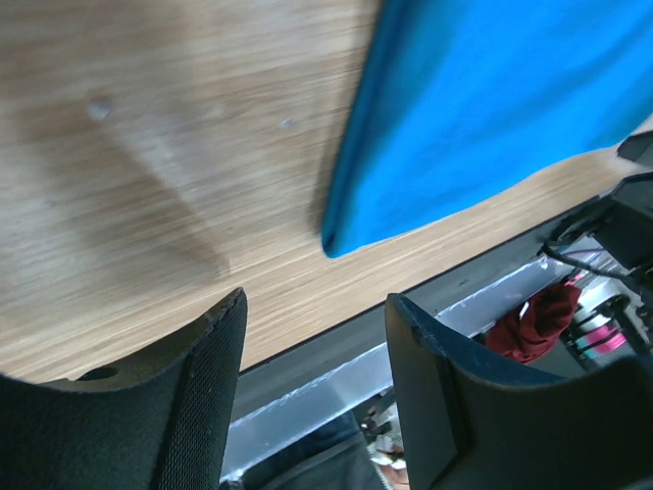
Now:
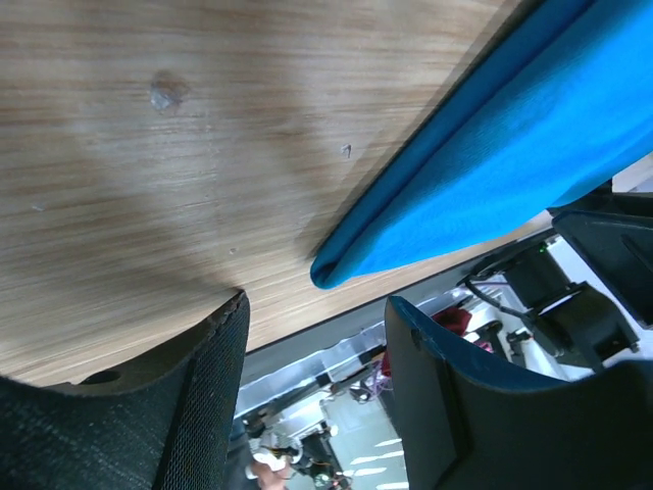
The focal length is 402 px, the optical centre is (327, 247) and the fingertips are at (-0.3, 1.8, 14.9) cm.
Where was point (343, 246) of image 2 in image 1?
[334, 217]
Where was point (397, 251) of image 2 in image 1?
[392, 215]
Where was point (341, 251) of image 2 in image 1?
[334, 222]
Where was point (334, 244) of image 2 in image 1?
[329, 216]
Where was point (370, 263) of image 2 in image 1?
[370, 228]
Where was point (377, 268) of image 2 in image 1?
[381, 236]
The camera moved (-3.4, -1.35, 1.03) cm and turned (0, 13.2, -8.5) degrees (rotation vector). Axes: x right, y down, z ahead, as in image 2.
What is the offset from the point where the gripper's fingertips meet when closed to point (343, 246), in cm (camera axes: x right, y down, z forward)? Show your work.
Same point in image 1: (334, 217)
Lens distortion: small
With the camera's turn undone = (334, 217) rotated by (0, -13.2, 8.5) degrees = (245, 211)
Shift in x = 245 − 343 = -98 px
Pixels from centre = 245 − 327 = -82 px
Depth = (focal length × move right − pixels from centre × move ahead) ÷ shift = (402 × (-3.4) − (-82) × 1.03) ÷ (-98) = (-1366.8 − (-84.46)) ÷ (-98) = -1282.34 ÷ (-98) = 13.1 cm
Right of the camera = (x − centre x) × depth ÷ focal length = (343 − 327) × 13.1 ÷ 402 = 0.5 cm
Down from the camera = (y − centre y) × depth ÷ focal length = (246 − 247) × 13.1 ÷ 402 = 0.0 cm
Offset = (right, down, depth) − fingertips = (0.5, 0.0, 13.1) − (-0.3, 1.8, 14.9) = (0.8, -1.8, -1.8) cm
Between the fingers? no
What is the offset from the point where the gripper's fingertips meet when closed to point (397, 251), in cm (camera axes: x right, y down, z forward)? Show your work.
Same point in image 1: (392, 215)
Lens distortion: small
With the camera's turn undone = (392, 215) rotated by (0, -13.2, 8.5) degrees = (303, 218)
Shift in x = 303 − 397 = -94 px
Pixels from centre = 303 − 327 = -24 px
Depth = (focal length × move right − pixels from centre × move ahead) ÷ shift = (402 × (-3.4) − (-24) × 1.03) ÷ (-94) = (-1366.8 − (-24.72)) ÷ (-94) = -1342.08 ÷ (-94) = 14.3 cm
Right of the camera = (x − centre x) × depth ÷ focal length = (397 − 327) × 14.3 ÷ 402 = 2.5 cm
Down from the camera = (y − centre y) × depth ÷ focal length = (251 − 247) × 14.3 ÷ 402 = 0.1 cm
Offset = (right, down, depth) − fingertips = (2.5, 0.1, 14.3) − (-0.3, 1.8, 14.9) = (2.8, -1.7, -0.6) cm
Between the fingers? maybe
